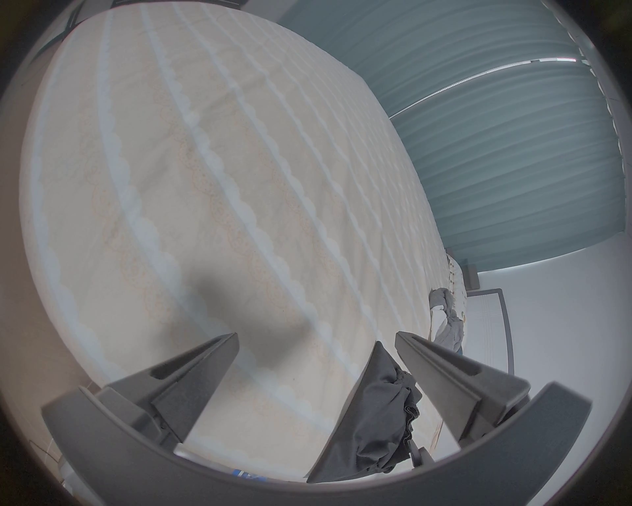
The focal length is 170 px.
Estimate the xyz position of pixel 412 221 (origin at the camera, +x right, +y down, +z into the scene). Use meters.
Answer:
(0.327, -0.107, 0.524)

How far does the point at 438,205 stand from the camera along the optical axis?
1.30 m

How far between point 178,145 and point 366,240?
27.3 cm

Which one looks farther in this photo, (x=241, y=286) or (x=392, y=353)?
(x=392, y=353)

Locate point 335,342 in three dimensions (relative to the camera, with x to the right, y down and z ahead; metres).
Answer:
(0.023, 0.104, 0.185)

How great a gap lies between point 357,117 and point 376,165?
0.583 ft

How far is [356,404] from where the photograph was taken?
0.17 metres

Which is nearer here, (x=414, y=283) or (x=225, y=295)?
(x=225, y=295)

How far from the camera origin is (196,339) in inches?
3.73

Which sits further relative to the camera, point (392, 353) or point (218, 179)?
point (392, 353)

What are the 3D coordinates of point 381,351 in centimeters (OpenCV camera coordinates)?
(10.2, 15.1, 23.2)

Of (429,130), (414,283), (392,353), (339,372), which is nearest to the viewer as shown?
(339,372)

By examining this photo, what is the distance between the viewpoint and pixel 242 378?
10.8cm

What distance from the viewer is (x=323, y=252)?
0.20m

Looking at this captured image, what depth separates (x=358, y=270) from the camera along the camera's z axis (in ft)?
0.80

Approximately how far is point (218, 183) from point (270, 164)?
6.5 centimetres

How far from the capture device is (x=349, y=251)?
235 millimetres

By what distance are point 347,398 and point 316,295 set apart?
14.8cm

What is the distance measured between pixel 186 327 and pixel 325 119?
1.226 feet

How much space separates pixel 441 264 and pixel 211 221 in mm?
1138

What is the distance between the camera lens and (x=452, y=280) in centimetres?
102.9

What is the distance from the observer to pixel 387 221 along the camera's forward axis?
359 millimetres

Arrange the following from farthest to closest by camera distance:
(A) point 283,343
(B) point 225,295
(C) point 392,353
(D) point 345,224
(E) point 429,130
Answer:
(E) point 429,130 > (C) point 392,353 > (D) point 345,224 > (A) point 283,343 > (B) point 225,295
